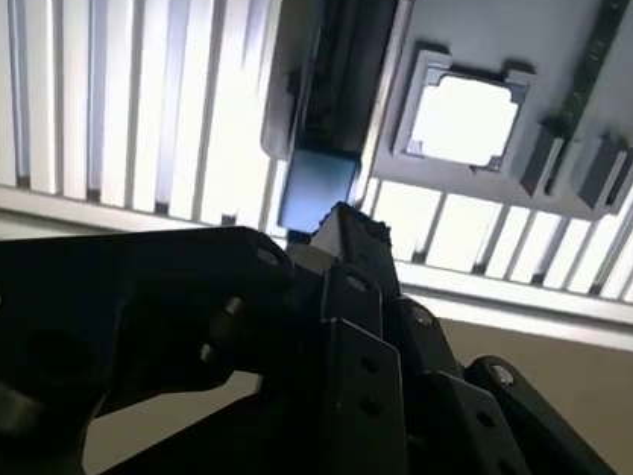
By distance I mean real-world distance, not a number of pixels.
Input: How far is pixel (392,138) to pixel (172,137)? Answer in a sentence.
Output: It comes to 12.2 cm.
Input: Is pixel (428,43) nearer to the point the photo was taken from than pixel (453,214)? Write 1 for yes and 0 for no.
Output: 1
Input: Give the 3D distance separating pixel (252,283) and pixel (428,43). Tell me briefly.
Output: Somewhere around 24.0 cm.
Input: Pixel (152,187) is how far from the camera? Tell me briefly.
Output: 35.2 cm.
